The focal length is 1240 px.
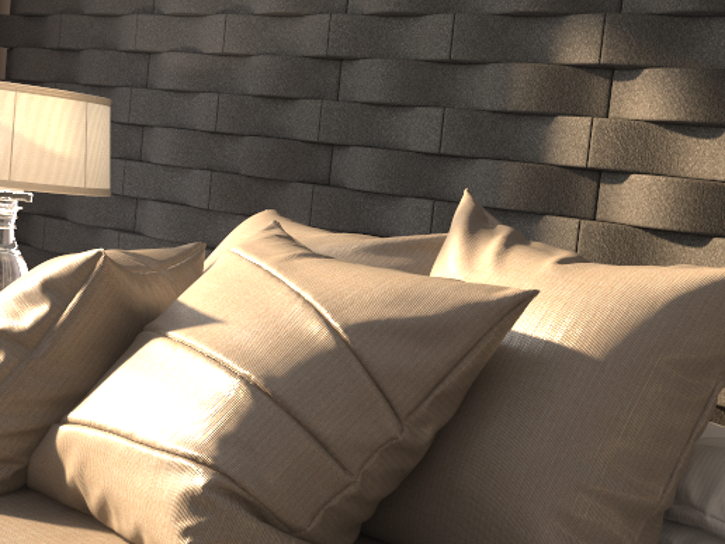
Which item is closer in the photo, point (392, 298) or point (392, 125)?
point (392, 298)

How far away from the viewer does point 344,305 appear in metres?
1.58

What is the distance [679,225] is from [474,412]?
77 cm

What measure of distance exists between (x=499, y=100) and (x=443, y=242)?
591 millimetres

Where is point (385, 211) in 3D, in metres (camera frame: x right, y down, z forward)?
(0.06, -0.14, 2.84)

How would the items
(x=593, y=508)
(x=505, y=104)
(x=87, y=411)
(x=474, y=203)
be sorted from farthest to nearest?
(x=505, y=104)
(x=474, y=203)
(x=87, y=411)
(x=593, y=508)

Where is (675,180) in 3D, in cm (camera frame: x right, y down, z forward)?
(57, -17, 222)

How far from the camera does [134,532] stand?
5.17ft

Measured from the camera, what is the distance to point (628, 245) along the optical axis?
2320 mm

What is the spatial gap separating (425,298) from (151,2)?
7.32 ft

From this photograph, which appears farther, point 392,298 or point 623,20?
point 623,20

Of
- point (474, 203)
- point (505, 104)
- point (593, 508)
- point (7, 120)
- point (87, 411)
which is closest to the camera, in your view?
point (593, 508)

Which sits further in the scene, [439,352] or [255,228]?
[255,228]

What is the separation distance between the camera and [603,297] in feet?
5.35

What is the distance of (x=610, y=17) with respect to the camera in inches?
92.2

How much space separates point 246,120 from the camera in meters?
3.19

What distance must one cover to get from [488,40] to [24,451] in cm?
130

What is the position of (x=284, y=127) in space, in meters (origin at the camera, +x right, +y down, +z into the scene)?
(-0.19, -0.35, 3.11)

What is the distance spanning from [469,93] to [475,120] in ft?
0.26

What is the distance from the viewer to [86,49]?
372 cm

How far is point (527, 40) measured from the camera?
8.34ft

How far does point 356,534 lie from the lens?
1.64 meters

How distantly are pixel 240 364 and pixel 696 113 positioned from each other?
106 cm
